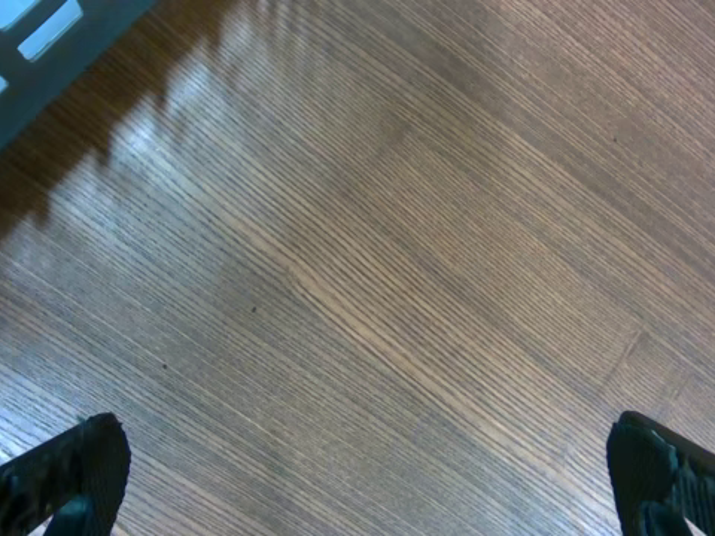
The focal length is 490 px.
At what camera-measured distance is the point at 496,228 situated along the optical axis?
0.24 meters

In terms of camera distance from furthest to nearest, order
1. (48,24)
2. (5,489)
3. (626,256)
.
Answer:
1. (626,256)
2. (48,24)
3. (5,489)

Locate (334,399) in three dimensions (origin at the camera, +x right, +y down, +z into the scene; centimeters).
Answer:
(-1.1, 6.1, 22.4)

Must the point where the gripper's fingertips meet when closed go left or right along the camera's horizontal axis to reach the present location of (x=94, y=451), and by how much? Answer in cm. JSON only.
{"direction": "left", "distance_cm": 4.8}

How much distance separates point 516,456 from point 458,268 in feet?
0.32

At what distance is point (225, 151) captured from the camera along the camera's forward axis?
0.746 feet

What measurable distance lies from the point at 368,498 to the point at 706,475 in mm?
177

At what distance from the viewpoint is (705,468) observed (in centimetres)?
6.9

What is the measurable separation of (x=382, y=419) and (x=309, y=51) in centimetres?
18.2

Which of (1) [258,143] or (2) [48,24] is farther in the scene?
(1) [258,143]

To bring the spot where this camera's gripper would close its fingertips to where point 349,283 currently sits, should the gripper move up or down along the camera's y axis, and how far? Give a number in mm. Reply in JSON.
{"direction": "up", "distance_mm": 27}

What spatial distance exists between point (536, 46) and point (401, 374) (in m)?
0.19

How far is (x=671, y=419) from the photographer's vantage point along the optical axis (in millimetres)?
250

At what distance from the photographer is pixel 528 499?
23.3cm

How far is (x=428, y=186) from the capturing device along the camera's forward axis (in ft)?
0.79

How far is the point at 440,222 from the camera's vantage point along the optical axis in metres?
0.24

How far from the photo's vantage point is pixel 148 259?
21.7 centimetres

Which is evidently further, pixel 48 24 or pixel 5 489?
pixel 48 24

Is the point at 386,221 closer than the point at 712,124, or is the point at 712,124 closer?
the point at 386,221

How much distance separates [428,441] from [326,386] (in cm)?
5.5

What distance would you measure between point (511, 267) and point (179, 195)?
16.4cm

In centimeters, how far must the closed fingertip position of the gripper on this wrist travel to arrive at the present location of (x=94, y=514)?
5.0

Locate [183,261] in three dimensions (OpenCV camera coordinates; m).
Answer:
(-0.078, -0.003, 0.219)

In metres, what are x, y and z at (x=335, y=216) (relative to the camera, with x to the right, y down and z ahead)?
(-0.010, -0.025, 0.233)

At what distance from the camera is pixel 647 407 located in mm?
249

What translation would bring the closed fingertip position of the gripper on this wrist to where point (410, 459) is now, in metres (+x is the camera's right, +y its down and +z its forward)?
(0.023, 0.056, 0.131)

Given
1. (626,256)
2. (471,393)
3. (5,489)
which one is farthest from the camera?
(626,256)
